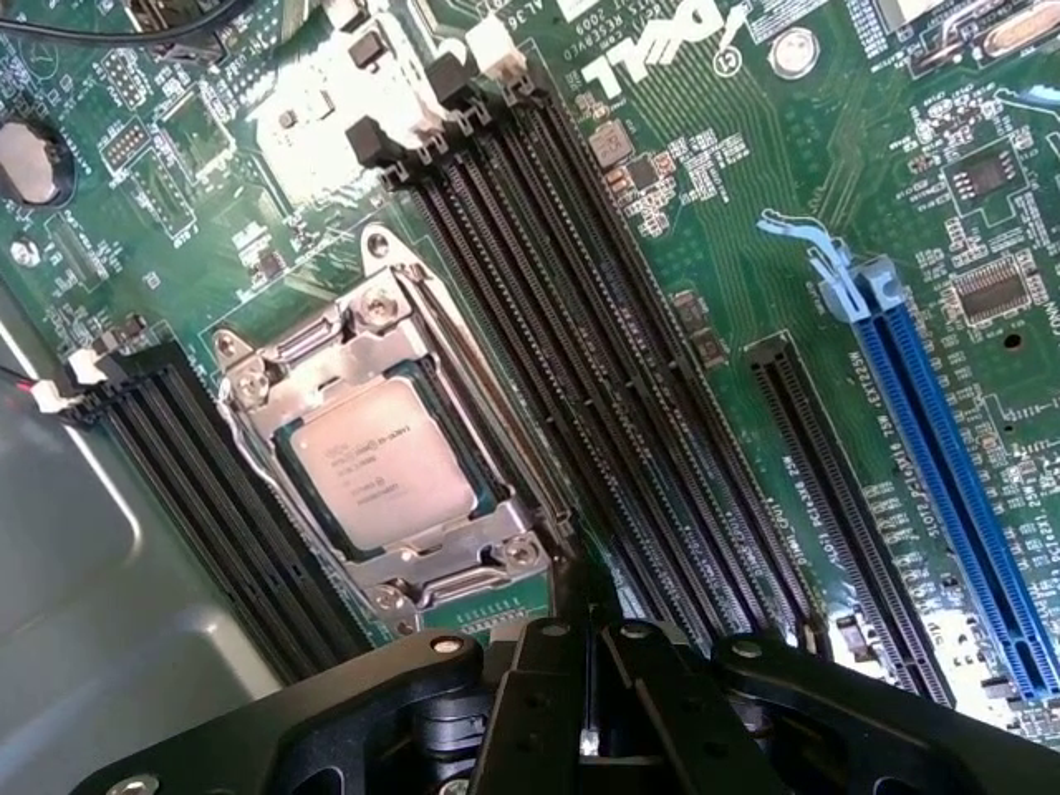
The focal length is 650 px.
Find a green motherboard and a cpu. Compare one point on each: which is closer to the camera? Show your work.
Green motherboard: at (698, 184), depth ≈ 12.9 cm
Cpu: at (390, 474), depth ≈ 16.6 cm
Depths: 12.9 < 16.6
Closer to the camera: green motherboard
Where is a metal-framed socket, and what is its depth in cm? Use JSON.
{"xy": [385, 315], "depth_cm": 15.2}
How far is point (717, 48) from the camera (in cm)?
12.0
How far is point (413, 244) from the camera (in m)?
0.151
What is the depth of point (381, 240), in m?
0.154
